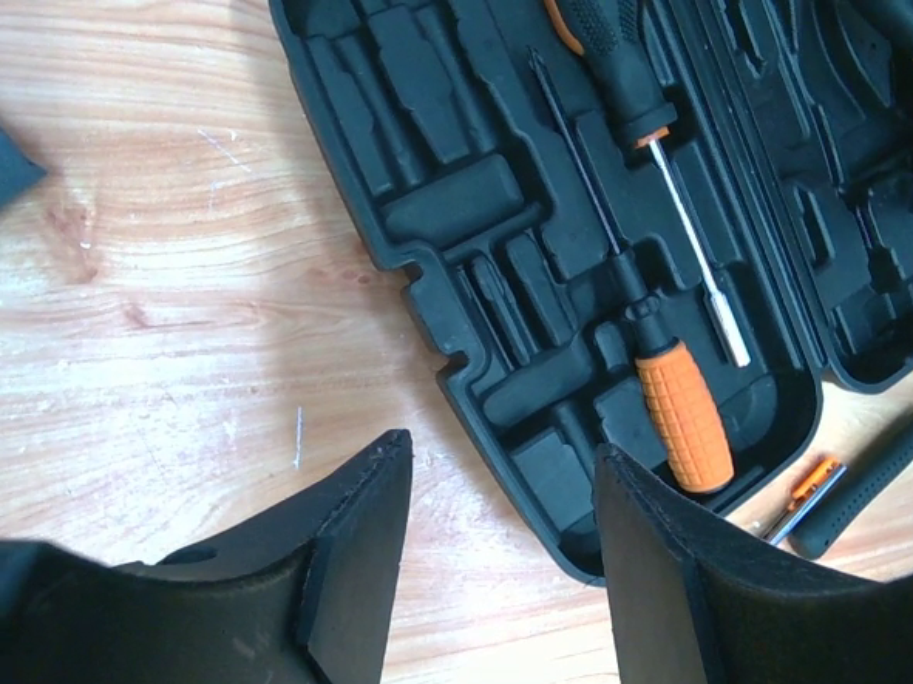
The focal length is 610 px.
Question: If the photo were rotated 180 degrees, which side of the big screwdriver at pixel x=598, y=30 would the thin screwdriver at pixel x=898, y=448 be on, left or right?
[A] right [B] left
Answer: [B]

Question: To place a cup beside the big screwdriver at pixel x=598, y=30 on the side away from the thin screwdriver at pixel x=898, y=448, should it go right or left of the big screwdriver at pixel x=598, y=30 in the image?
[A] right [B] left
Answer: [B]

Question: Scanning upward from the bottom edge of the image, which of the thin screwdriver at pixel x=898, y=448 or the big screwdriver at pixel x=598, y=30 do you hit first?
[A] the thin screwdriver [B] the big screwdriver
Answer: [A]

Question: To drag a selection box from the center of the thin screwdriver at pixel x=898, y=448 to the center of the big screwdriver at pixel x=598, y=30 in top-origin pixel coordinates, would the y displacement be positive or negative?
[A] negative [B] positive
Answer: [A]

